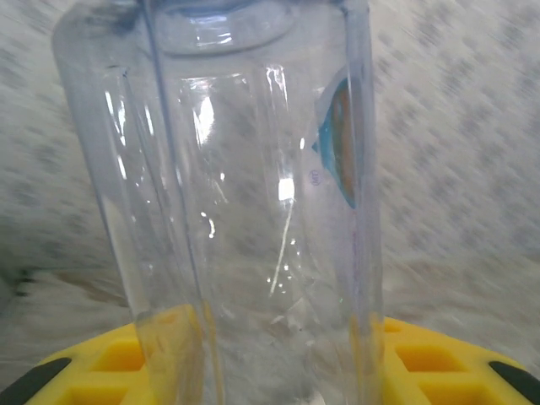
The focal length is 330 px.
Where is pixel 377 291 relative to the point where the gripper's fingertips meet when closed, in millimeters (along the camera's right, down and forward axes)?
(193, 132, 529)

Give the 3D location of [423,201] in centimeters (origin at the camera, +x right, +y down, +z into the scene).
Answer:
(27.1, -0.3, 60.0)

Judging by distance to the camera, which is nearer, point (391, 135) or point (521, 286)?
point (391, 135)

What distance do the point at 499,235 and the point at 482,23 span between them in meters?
0.448

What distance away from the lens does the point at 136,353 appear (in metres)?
0.070

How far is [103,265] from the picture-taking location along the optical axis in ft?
2.042

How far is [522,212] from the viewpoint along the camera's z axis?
2.106 feet

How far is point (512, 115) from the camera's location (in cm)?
50.2

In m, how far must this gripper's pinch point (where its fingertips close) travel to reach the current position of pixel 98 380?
0.048

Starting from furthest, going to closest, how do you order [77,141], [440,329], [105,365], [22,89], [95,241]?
[95,241]
[440,329]
[77,141]
[22,89]
[105,365]

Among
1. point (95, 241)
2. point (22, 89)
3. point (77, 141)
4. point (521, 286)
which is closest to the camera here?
point (22, 89)

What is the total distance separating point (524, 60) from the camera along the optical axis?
44.9 centimetres

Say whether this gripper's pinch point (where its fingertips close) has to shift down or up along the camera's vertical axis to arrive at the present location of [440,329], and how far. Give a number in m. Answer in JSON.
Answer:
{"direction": "down", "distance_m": 0.178}

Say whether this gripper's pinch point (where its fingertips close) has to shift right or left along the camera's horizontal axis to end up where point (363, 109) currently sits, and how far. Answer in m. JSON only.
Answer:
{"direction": "right", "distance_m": 0.125}

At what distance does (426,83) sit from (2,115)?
576 millimetres

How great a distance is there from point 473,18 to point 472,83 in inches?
3.48

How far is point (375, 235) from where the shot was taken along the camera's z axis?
24.90 inches

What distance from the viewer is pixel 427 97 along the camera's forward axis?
18.55 inches

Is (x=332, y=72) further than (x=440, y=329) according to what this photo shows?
No

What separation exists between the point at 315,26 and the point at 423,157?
0.272m

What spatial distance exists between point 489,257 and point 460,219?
0.426 feet

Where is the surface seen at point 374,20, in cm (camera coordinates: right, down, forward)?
(12.2, -22.3, 40.1)

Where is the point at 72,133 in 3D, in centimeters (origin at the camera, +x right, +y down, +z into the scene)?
(-28.3, -9.7, 45.9)

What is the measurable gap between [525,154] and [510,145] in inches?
1.56

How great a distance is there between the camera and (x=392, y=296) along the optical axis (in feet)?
1.970

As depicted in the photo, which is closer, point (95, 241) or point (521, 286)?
point (95, 241)

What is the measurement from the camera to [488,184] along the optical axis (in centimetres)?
58.7
